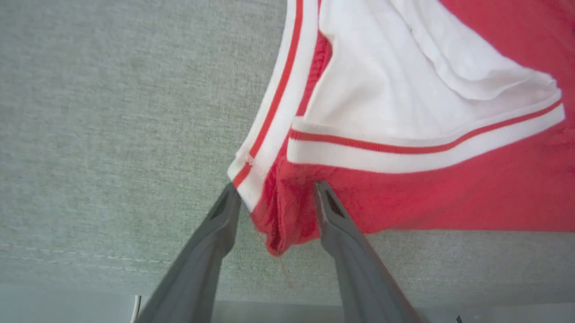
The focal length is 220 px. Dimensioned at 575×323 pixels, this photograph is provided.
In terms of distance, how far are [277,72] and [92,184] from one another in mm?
99

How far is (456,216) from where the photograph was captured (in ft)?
0.407

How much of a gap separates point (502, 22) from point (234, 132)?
17.1 centimetres

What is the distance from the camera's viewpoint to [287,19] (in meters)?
0.106

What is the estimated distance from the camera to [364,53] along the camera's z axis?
0.350 feet

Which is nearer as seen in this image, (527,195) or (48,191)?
(48,191)

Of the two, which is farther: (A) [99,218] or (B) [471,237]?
(B) [471,237]

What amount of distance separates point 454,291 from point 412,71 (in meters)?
0.130

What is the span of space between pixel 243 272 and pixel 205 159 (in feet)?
0.197

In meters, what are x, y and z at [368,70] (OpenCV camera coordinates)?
(0.040, -0.049, 0.107)

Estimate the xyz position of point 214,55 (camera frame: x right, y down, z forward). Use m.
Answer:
(-0.034, -0.054, 0.103)

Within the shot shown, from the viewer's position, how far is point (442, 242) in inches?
4.85

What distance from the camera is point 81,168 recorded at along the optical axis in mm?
94

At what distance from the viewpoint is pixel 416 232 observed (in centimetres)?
12.0

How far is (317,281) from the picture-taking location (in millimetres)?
117

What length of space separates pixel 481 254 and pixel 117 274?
0.658 ft

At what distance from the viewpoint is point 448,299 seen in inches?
5.03

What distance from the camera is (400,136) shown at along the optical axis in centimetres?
11.0

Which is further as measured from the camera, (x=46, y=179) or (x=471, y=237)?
(x=471, y=237)

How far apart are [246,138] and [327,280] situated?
0.086 meters

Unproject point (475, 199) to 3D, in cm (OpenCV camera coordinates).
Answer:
(10.8, 1.7, 12.3)
